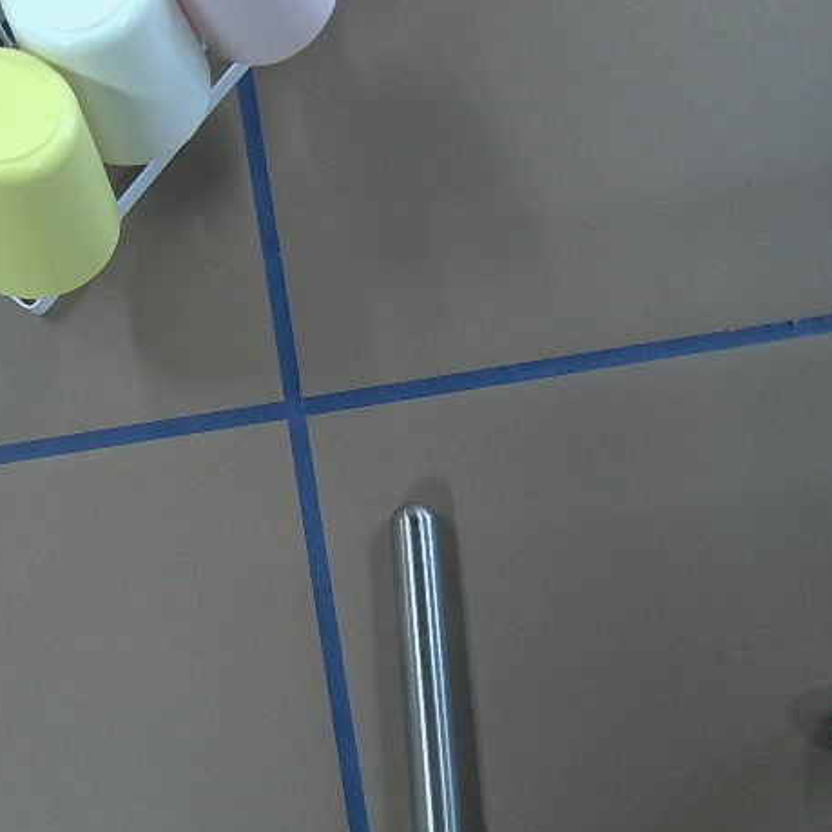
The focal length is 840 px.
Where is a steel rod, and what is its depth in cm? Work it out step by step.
Location: (428, 687)
Edge pixels: (405, 688), (450, 685)
Size in pixels = sqrt((450 - 405)**2 + (688 - 685)**2) = 45 px
True size ~ 2.2 cm
Distance from the camera = focal length * true size / size in pixels = 840 * 2.2 / 45 = 41.1 cm
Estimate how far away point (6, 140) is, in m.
0.301
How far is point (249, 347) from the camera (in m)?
0.452
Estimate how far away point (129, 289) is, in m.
0.457
